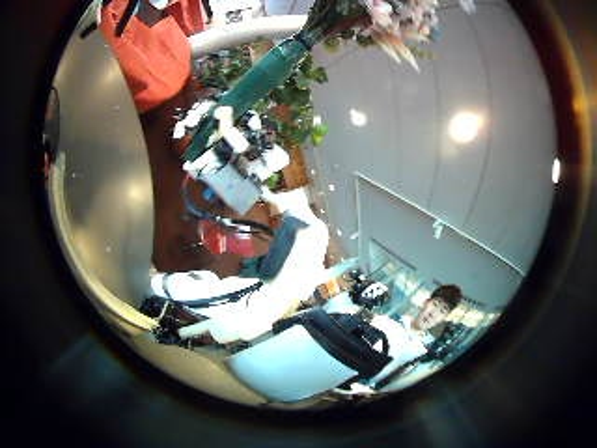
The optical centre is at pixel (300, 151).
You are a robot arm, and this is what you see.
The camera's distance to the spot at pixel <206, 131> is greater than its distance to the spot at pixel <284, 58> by 1 inch.
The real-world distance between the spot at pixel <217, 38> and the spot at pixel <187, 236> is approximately 138 inches.
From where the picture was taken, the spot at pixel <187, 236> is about 47 inches away.
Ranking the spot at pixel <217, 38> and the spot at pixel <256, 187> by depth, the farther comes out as the spot at pixel <217, 38>.
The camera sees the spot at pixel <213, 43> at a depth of 85 inches.
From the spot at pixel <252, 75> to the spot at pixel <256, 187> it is 6 inches.
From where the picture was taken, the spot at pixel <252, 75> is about 6 inches away.
